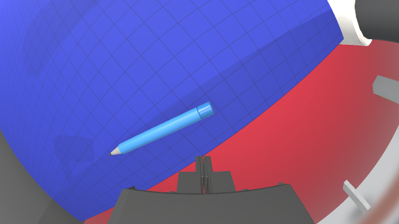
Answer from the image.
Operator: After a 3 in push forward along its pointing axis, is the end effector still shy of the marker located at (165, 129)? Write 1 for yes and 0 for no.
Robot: 0
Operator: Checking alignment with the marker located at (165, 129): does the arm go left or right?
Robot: Left.
